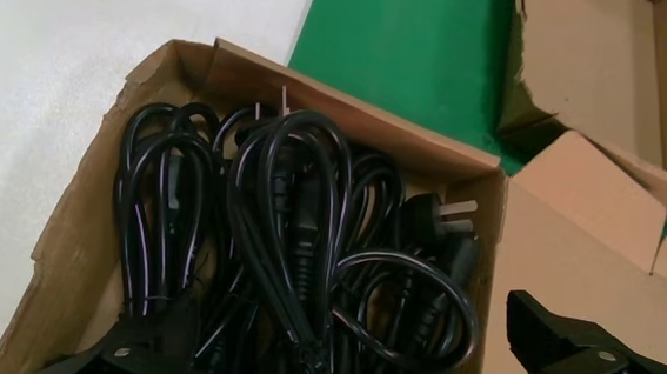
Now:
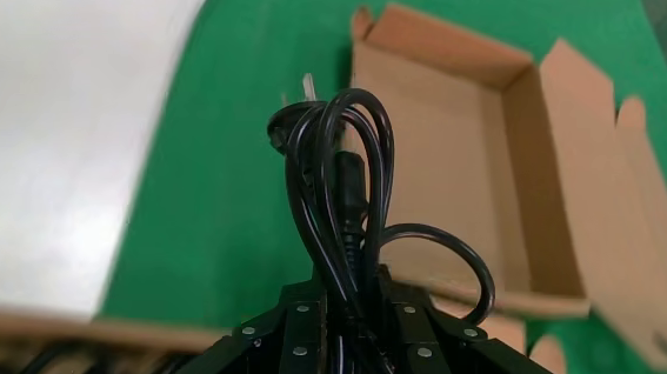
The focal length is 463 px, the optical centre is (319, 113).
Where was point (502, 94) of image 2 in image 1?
[655, 6]
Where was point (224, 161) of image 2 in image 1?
out of view
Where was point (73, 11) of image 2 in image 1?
out of view
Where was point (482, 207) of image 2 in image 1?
[624, 106]
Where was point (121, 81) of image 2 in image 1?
out of view
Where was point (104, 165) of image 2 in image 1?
out of view
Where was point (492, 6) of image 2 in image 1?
out of view
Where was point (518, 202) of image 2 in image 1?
[658, 111]
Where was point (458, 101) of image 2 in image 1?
[611, 2]
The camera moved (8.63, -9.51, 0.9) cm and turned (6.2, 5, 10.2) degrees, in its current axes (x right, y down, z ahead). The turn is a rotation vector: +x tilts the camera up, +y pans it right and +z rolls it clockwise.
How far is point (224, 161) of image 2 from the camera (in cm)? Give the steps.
Match in image 1: out of view, so can't triangulate
Depth by eye ≈ 36.0 cm
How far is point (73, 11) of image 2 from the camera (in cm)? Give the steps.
Match in image 1: out of view, so can't triangulate
Depth by eye ≈ 37.7 cm
